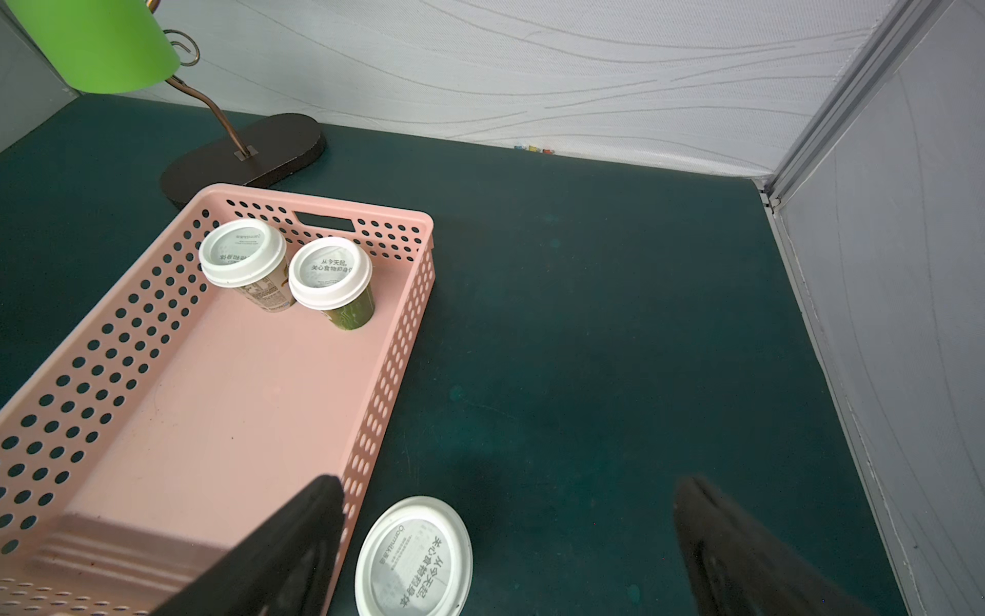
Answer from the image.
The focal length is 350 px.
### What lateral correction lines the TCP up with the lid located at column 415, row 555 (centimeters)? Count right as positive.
-5.6

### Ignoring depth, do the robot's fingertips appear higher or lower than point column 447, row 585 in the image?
higher

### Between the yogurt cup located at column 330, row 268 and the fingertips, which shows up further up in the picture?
the yogurt cup located at column 330, row 268

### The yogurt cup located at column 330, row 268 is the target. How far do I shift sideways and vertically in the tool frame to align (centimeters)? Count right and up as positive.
-17.0, -3.5

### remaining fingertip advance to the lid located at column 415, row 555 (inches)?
2.5

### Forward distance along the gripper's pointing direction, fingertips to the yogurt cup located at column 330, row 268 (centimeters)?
24.9

